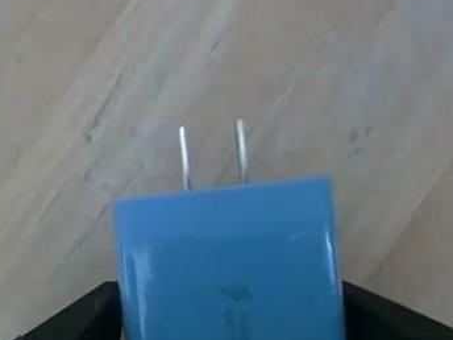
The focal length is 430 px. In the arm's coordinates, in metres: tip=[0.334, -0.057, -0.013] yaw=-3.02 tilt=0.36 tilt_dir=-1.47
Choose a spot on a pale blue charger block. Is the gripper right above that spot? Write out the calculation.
Pale blue charger block: pixel (231, 310)
Spot straight below the gripper: (222, 294)
Offset right in the picture ~ -0.001 m
Offset up in the picture ~ 0.001 m
Picture right, in the arm's axes = (cos(yaw), sin(yaw)) = (cos(-3.02), sin(-3.02)) = (-0.993, -0.121)
Picture up, in the arm's axes = (-sin(yaw), cos(yaw)) = (0.121, -0.993)
Move = offset right * picture right + offset up * picture up = -0.001 * (-0.993, -0.121) + 0.001 * (0.121, -0.993) = (0.001, -0.001) m
Target = tip + move = (0.334, -0.057) + (0.001, -0.001) = (0.335, -0.058) m
Length of the move = sqrt(0.001**2 + (-0.001)**2) = 0.001 m
Lined up (within 0.02 m)? 0.001 < 0.02, so yes
